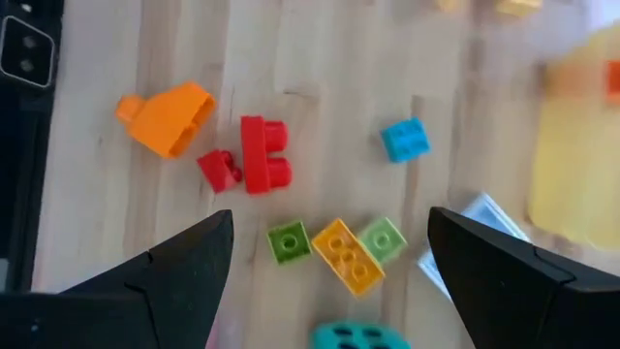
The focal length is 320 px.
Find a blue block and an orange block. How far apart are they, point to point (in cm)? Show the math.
Blue block: at (405, 141), depth ≈ 27.8 cm
Orange block: at (165, 119), depth ≈ 25.0 cm
Gap in the image plane ≈ 20.0 cm
Depth gap = 27.8 - 25.0 = 2.8 cm
Total distance = √(gap in the image plane² + depth gap²) = √(20.0² + 2.8²) = 20.2 cm
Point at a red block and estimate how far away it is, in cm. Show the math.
Position in the image: (263, 134)
Edges: (262, 117), (269, 190)
Span in pixels = √((269 - 262)² + (190 - 117)²) = 73 px
True span ≈ 5.9 cm
Depth = focal length × true span / span in pixels = 320 × 5.9 / 73 = 25.9 cm
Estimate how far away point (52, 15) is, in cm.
26.9
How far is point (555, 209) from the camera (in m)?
0.309
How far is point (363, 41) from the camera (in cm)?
29.7
